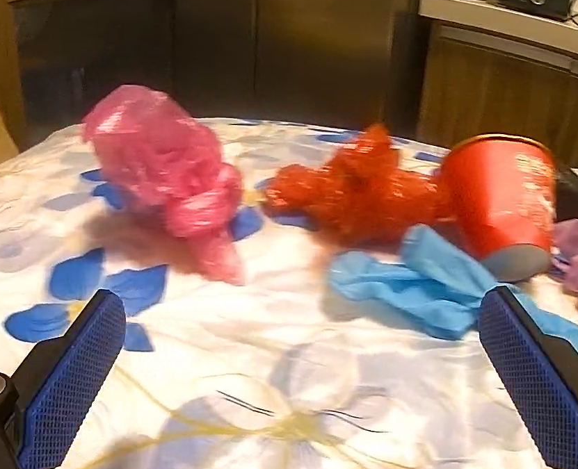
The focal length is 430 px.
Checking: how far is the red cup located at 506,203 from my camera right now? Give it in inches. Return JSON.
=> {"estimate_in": 9.1}
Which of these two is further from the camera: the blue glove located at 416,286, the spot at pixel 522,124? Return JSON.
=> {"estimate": "spot at pixel 522,124"}
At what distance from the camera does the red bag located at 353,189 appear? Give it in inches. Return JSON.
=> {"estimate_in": 10.3}
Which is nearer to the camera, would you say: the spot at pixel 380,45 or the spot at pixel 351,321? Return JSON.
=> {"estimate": "spot at pixel 351,321"}
